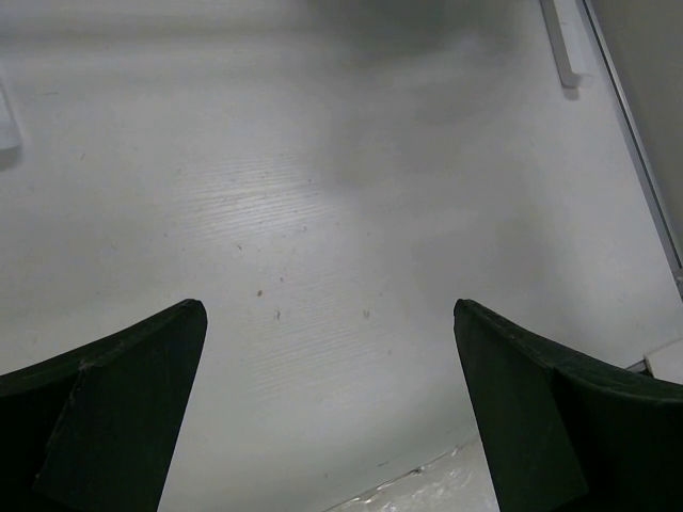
Of the two, the point at (89, 169) and the point at (491, 52), the one nearest the camera is the point at (89, 169).
A straight line from the point at (465, 280) to the point at (177, 240) would be 305 mm long.
Of the point at (177, 240) and the point at (554, 244), the more remote from the camera is the point at (554, 244).
From where the picture was taken, the point at (444, 66) is about 516 mm away.
Of the point at (465, 280) and the point at (616, 297), the one farther from the camera is the point at (616, 297).
Measured in 3D, the distance from the point at (554, 244) to the point at (444, 66) is 262 mm.
